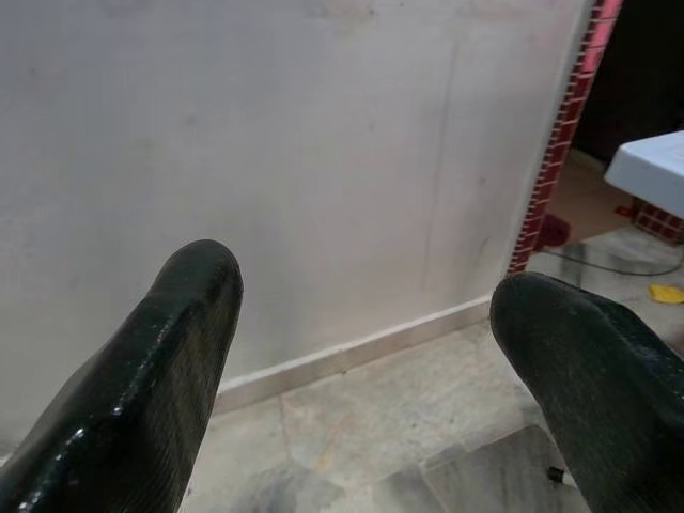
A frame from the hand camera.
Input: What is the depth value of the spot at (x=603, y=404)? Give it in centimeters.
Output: 6.7 centimeters or so.
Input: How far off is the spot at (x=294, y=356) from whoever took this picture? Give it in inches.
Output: About 39.4 inches.
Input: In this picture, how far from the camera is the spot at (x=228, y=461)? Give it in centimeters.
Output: Depth: 89.6 centimeters.
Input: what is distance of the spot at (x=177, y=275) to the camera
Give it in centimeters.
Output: 8.4 centimeters.
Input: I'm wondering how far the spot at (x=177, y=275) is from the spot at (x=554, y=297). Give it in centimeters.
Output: Somewhere around 7.4 centimeters.
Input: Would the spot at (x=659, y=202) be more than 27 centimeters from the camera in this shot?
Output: yep
